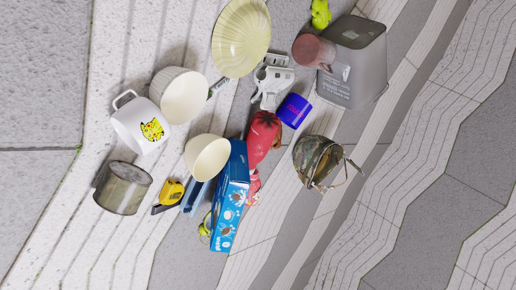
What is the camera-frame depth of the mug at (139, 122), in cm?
66.3
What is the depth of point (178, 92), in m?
0.682
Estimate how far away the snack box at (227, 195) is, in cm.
97.8
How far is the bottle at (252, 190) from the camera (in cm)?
119.6
